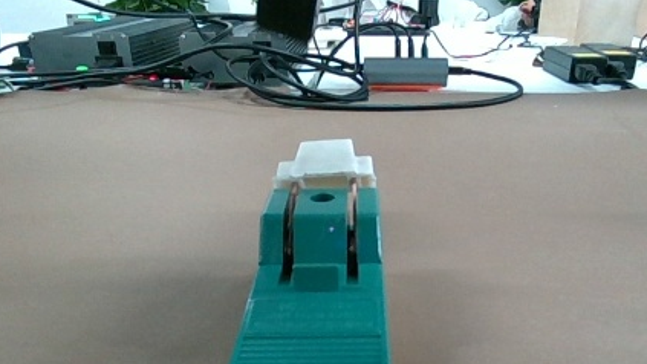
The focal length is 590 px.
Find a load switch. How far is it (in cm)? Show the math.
Location: (308, 351)
Opposite edges: (245, 313), (386, 313)
Size in pixels = 386 - 245 = 141 px
Real size ~ 4.1 cm
Depth = focal length * real size / size in pixels = 590 * 4.1 / 141 = 17.2 cm
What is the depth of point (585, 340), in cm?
21.3
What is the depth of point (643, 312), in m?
0.230
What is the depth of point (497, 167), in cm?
39.7
